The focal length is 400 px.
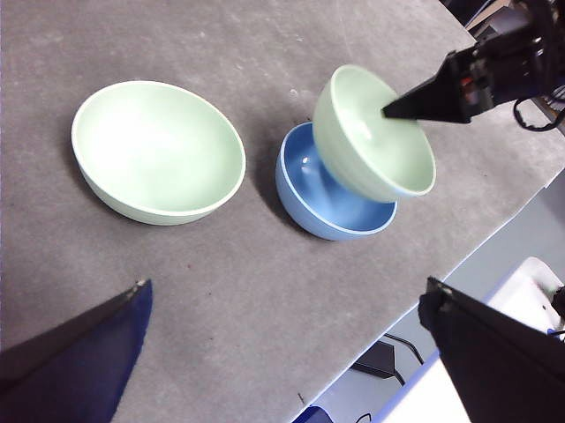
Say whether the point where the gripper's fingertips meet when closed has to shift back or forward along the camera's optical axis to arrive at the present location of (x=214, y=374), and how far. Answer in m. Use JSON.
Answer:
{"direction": "forward", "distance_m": 0.176}

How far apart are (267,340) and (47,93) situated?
302 mm

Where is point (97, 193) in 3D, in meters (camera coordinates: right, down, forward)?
(-0.144, -0.014, 0.303)

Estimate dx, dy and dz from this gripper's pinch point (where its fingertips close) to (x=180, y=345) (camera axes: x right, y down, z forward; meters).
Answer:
(-0.083, 0.075, 0.176)

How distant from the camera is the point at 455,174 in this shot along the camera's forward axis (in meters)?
0.603

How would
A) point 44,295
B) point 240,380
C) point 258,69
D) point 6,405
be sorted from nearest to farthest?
point 6,405 → point 44,295 → point 240,380 → point 258,69

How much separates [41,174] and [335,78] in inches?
10.59

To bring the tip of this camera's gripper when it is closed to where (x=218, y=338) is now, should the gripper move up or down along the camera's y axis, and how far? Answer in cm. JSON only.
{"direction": "down", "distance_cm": 7.5}

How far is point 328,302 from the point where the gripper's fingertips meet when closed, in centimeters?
26.5

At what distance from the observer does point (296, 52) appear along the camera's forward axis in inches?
23.02

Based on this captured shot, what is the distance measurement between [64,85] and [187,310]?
9.76 inches

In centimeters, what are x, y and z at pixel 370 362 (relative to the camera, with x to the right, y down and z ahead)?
(25.6, 47.5, 126.7)

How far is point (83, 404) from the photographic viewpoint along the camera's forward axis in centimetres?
9.3

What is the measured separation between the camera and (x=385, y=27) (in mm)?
759

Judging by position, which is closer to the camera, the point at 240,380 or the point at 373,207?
the point at 240,380

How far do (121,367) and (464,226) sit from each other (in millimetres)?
522

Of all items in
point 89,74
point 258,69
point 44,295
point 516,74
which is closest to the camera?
point 44,295

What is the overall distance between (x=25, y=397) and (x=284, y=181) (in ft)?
1.020

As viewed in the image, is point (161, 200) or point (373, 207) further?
point (373, 207)

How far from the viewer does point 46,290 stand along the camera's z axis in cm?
28.8

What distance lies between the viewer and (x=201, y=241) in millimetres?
363

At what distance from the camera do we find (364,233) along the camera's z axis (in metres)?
0.373

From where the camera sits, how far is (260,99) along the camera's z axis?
0.499 meters

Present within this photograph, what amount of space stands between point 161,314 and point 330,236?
0.552 feet

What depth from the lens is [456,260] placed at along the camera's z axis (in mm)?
502

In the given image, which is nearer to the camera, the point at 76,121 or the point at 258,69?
the point at 76,121

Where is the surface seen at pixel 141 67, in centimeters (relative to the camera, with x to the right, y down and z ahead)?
(-16.1, -15.8, 43.9)
